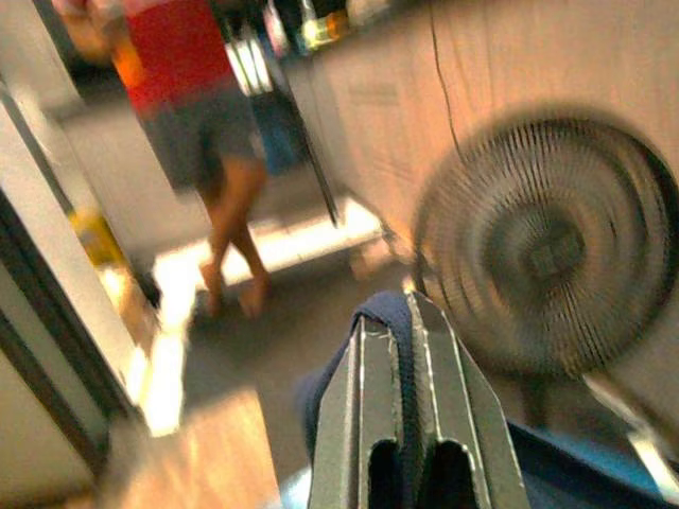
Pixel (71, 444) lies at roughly 867 mm from the camera.
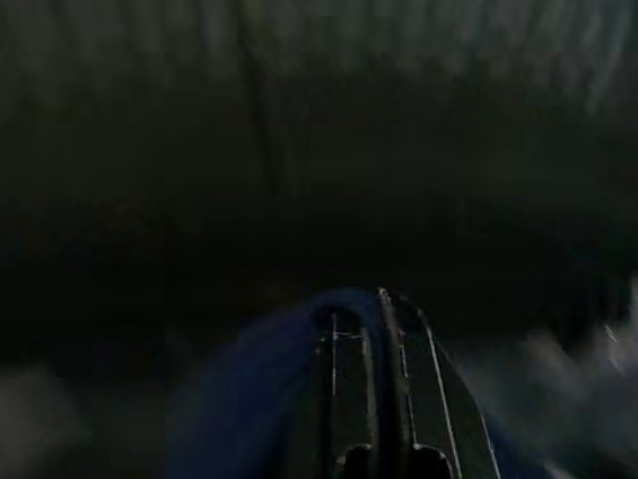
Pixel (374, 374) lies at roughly 78 mm from the camera.
